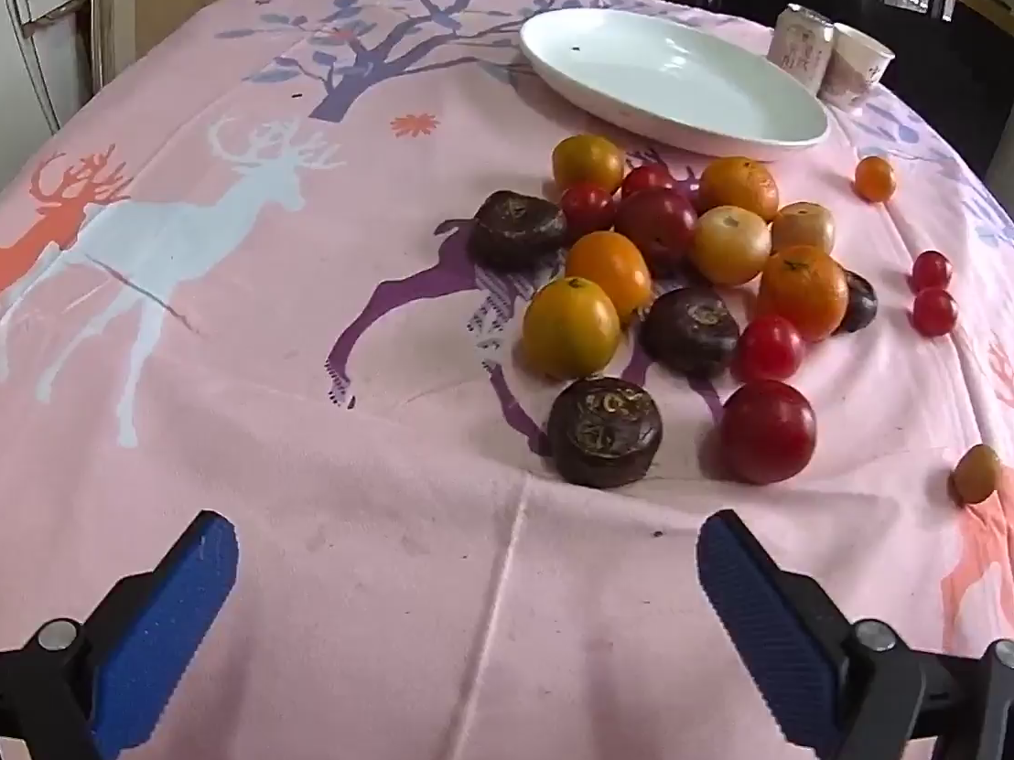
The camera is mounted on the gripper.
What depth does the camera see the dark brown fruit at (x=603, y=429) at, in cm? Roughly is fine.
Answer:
Roughly 18 centimetres.
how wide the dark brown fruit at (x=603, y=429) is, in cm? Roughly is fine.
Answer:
Something like 4 centimetres.
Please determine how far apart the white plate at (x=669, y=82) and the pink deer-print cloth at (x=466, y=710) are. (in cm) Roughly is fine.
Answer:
Around 48 centimetres.
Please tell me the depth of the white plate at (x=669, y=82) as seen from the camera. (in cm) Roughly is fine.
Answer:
Looks like 42 centimetres.
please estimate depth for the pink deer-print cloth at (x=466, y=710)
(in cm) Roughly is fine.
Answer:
Looks like 14 centimetres.
